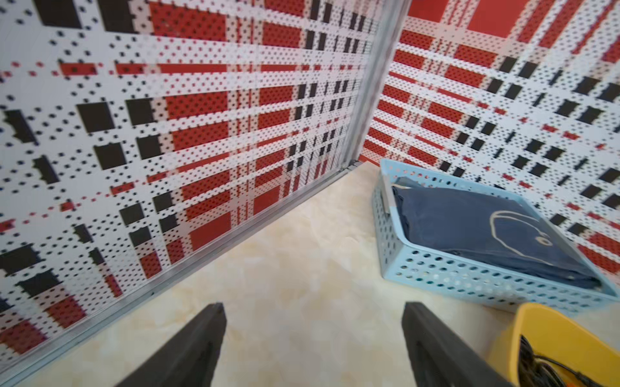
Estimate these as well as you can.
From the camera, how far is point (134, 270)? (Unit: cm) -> ~26.5 centimetres.
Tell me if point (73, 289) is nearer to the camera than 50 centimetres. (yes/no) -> Yes.
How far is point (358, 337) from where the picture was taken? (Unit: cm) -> ~24.6 centimetres.
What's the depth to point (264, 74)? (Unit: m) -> ~0.281 metres.
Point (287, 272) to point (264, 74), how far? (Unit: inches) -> ~9.6 inches.
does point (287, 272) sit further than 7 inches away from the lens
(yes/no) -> Yes.
